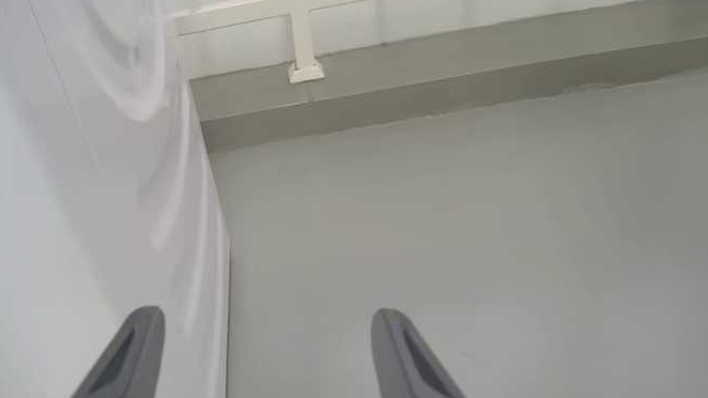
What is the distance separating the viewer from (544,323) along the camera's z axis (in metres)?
0.665

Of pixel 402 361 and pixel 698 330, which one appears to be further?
pixel 698 330

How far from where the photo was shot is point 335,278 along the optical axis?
2.474 feet

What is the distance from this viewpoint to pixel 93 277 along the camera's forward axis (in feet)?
0.892

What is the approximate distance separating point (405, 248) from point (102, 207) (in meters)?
0.560

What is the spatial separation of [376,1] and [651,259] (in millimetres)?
810

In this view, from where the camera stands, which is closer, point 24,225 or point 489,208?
point 24,225

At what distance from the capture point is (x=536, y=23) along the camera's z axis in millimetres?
1352

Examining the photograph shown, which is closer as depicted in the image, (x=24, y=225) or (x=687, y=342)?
(x=24, y=225)

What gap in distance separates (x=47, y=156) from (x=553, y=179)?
83.9 centimetres

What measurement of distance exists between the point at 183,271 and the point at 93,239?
204 millimetres

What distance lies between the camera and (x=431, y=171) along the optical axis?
985 mm

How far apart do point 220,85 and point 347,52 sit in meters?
0.309

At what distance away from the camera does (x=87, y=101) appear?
30.0cm

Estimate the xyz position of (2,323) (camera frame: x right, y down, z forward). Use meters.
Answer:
(-0.211, 0.073, 0.278)

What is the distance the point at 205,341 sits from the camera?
1.668ft

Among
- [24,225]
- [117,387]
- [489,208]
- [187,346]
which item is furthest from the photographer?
[489,208]

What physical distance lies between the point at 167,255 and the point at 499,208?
1.930 ft

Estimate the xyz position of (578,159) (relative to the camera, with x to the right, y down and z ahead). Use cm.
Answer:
(36.6, -6.0, 98.2)

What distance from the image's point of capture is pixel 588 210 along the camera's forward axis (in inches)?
33.78

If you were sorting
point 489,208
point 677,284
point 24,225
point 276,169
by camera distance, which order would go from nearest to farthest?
point 24,225 → point 677,284 → point 489,208 → point 276,169

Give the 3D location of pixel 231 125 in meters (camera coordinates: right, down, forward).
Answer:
(-0.258, -0.154, 1.103)

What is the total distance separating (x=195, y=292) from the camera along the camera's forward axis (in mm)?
499
